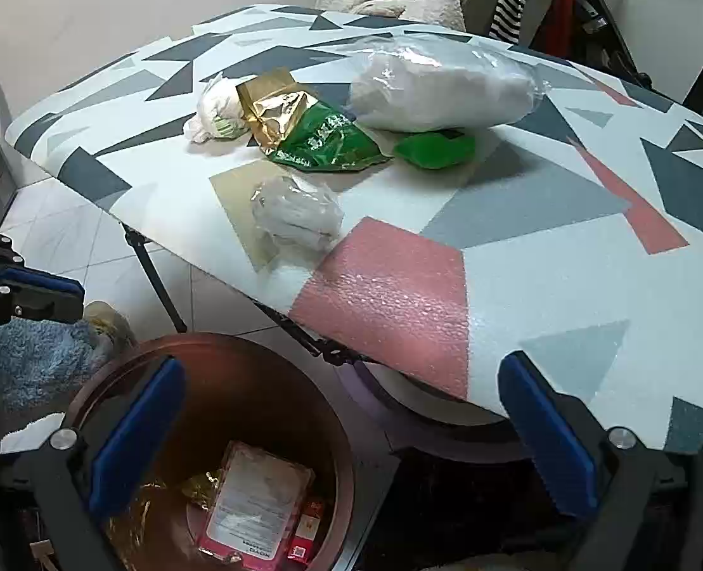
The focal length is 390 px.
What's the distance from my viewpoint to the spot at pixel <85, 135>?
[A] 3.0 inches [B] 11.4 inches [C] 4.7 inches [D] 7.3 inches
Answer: [B] 11.4 inches
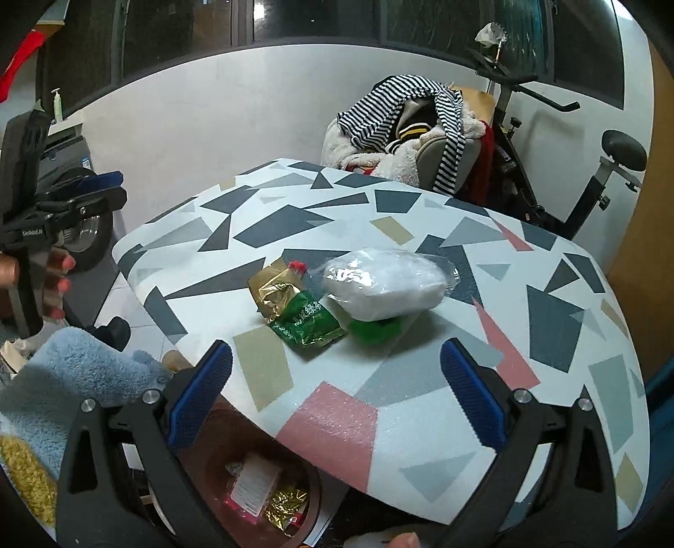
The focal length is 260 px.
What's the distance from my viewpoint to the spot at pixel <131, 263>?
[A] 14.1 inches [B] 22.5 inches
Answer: [A] 14.1 inches
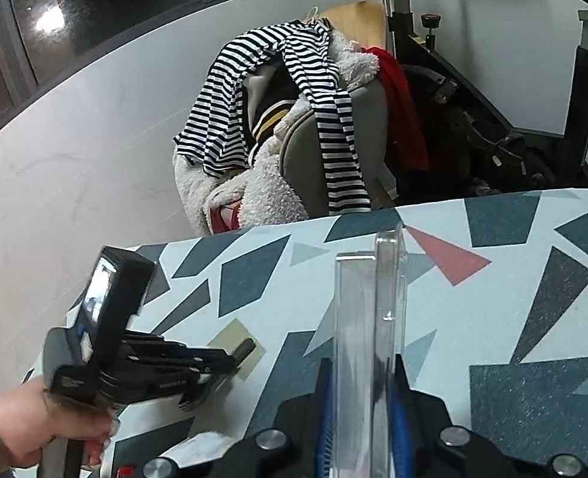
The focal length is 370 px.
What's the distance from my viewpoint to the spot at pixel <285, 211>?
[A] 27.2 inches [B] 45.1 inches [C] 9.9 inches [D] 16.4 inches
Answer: [A] 27.2 inches
